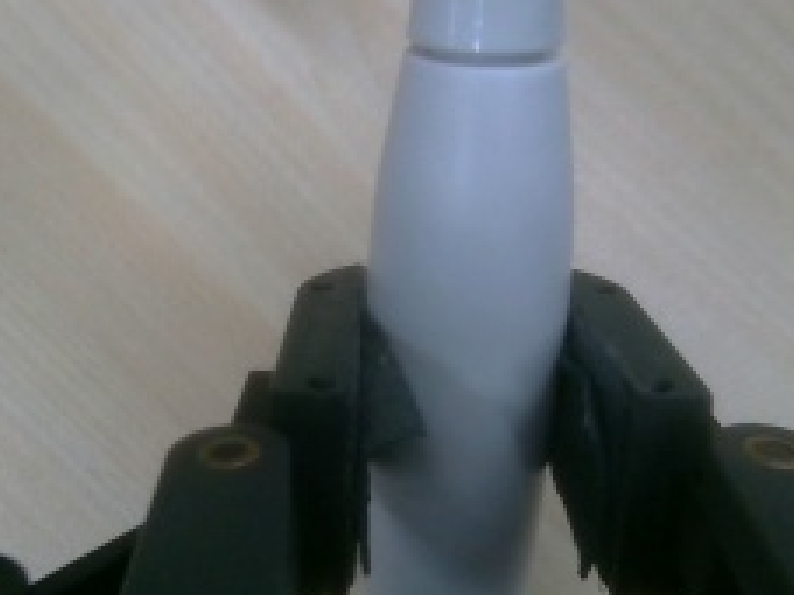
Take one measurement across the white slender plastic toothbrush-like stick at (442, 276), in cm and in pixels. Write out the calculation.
Physical span ≈ 2.2 cm
Edges: (369, 276), (568, 276)
Span in pixels = 568 − 369 = 199 px
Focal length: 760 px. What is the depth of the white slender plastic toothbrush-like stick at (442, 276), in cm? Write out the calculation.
Depth = focal length × physical span ÷ span in pixels = 760 × 2.2 ÷ 199 = 8.4 cm
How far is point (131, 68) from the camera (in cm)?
16.9
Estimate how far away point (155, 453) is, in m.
0.167
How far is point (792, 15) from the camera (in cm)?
17.0
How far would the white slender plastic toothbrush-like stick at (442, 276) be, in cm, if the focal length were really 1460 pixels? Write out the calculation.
Depth = focal length × physical span ÷ span in pixels = 1460 × 2.2 ÷ 199 = 16.1 cm
